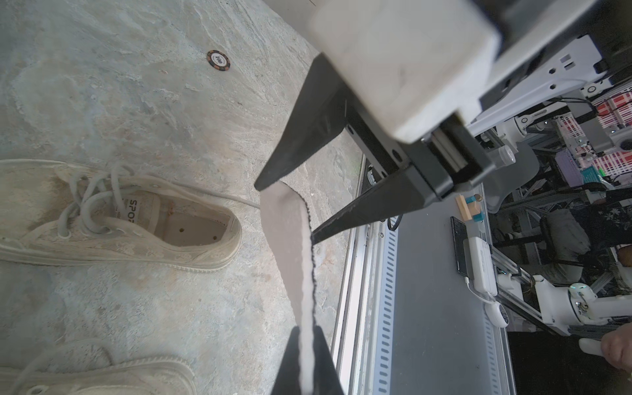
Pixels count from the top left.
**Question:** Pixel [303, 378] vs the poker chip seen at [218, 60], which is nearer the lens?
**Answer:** pixel [303, 378]

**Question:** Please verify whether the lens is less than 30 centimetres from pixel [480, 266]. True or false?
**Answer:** False

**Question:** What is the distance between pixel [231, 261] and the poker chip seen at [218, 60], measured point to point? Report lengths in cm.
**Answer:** I get 34.0 centimetres.

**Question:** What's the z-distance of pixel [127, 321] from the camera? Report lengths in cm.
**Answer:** Estimated at 23.5 centimetres.

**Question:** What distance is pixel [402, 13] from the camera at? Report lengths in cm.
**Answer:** I'd say 5.2 centimetres.

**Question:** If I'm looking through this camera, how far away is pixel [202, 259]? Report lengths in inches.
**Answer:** 9.2 inches.

